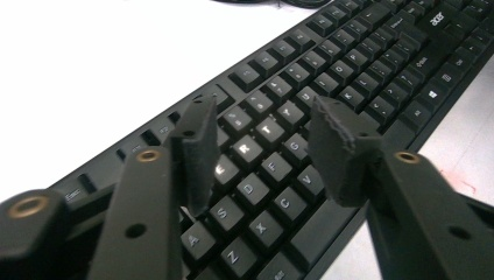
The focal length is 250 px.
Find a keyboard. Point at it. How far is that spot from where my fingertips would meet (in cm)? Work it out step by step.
Where the fingertips would meet: at (258, 128), depth ≈ 10.8 cm
Keyboard: at (388, 55), depth ≈ 19.2 cm
Forward = object depth - fingertip depth = 19.2 - 10.8 = 8.4 cm
Right of the fingertips ≈ 10.3 cm
Down from the fingertips ≈ -6.0 cm
Straight-line distance = √(forward² + right² + down²) = √(8.4² + 10.3² + (-6.0)²) = 14.6 cm
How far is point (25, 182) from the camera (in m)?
0.146
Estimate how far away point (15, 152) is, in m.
0.155
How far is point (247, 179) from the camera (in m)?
0.138
